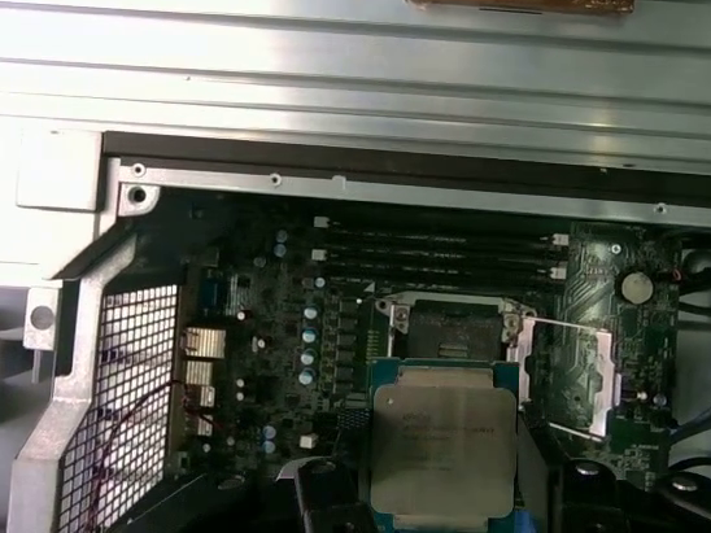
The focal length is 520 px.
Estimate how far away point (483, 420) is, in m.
0.151
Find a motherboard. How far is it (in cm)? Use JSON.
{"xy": [315, 292], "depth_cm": 33.0}
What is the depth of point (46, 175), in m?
0.184
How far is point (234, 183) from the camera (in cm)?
18.4
